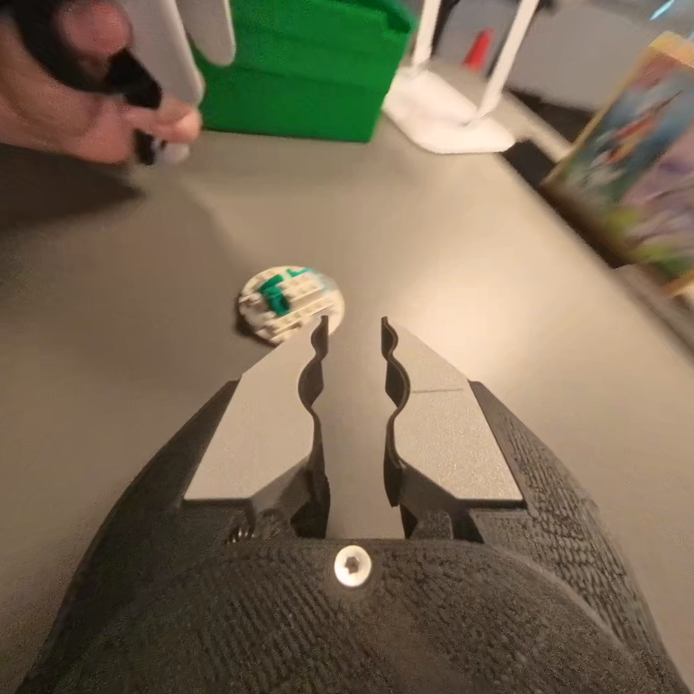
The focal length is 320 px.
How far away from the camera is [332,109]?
304 millimetres

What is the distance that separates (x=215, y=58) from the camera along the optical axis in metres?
0.159

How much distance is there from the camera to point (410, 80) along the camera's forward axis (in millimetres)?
466

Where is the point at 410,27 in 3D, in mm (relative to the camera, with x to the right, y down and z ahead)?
(54, -272, 268)

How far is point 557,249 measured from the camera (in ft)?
1.039

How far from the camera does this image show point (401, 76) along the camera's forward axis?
1.551 ft

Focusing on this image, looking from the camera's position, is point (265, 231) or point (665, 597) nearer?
point (665, 597)

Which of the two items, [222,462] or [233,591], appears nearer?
[233,591]

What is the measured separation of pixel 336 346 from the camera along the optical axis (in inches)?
7.74

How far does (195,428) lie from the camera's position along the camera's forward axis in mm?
81

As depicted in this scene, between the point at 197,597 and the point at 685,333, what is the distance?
0.416 meters

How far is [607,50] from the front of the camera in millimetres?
2869

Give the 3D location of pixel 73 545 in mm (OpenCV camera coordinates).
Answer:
(-104, 76, 123)

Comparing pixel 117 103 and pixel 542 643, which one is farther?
pixel 117 103

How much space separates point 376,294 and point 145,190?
0.600ft

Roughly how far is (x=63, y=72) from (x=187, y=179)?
118 mm

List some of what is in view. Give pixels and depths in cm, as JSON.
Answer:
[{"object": "grey table", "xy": [386, 223], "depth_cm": 27.7}, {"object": "small round white Lego assembly", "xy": [289, 303], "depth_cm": 19.1}]

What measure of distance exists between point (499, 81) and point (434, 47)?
1.309 meters
